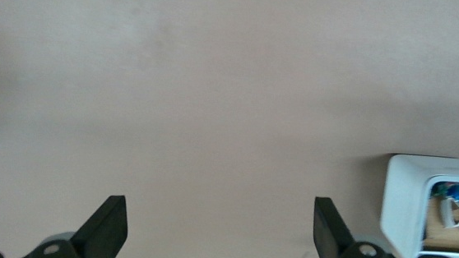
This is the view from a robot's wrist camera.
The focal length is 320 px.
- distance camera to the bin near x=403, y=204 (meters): 0.460
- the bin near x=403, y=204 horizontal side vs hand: right
